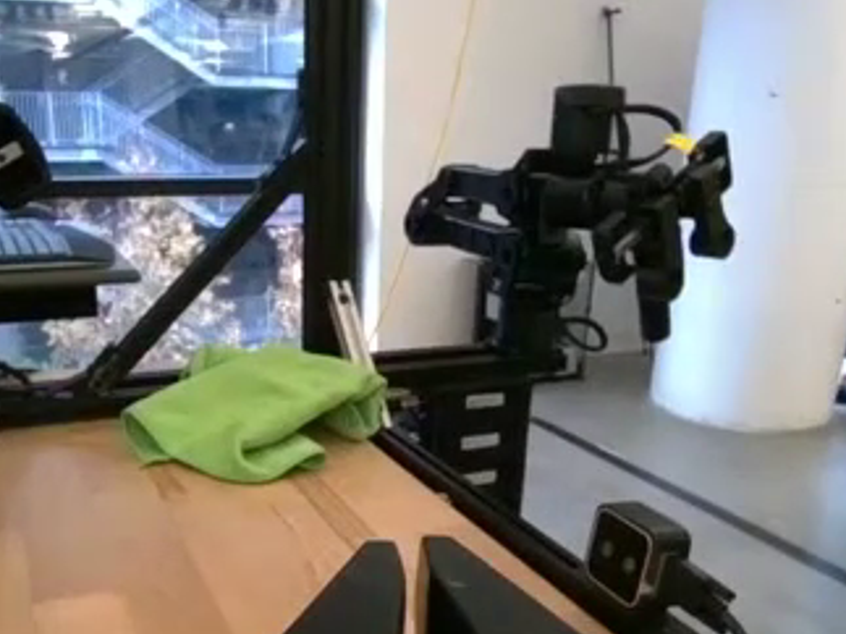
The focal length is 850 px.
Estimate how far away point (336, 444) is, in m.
0.748
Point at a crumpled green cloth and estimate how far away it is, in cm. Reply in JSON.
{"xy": [247, 402], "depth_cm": 73.0}
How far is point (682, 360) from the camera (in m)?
3.712
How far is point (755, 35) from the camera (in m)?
3.253
